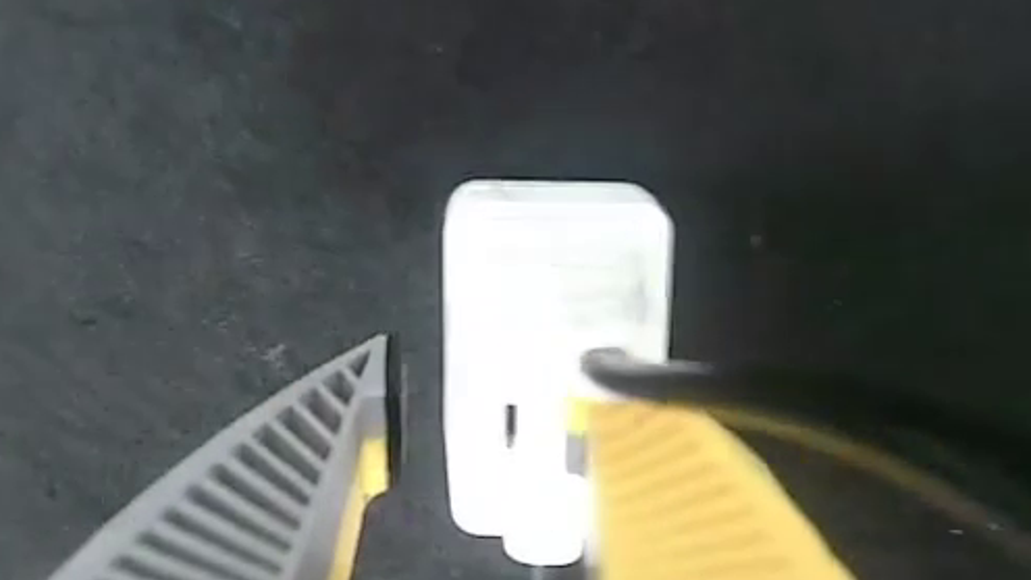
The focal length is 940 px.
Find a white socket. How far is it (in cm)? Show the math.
Position in the image: (551, 296)
Opposite edges: (552, 564), (559, 182)
Apparent size = sqrt((559 - 552)^2 + (564 - 182)^2) = 382 px
Real size: about 4.6 cm
Distance from the camera = focal length * real size / apparent size = 940 * 4.6 / 382 = 11.3 cm
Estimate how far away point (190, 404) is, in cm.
12.7
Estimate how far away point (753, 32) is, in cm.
10.8
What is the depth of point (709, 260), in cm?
11.7
